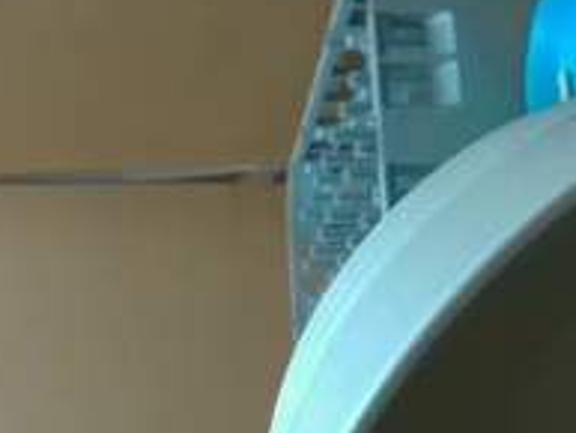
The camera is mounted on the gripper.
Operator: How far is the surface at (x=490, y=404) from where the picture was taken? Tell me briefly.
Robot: Depth: 12.0 centimetres.
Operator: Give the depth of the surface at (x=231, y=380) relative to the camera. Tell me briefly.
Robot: Estimated at 118.5 centimetres.
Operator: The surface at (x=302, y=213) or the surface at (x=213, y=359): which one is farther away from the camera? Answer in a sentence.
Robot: It's the surface at (x=213, y=359).
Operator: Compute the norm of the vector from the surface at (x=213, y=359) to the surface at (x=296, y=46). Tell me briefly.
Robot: Best guess: 52.4 centimetres.
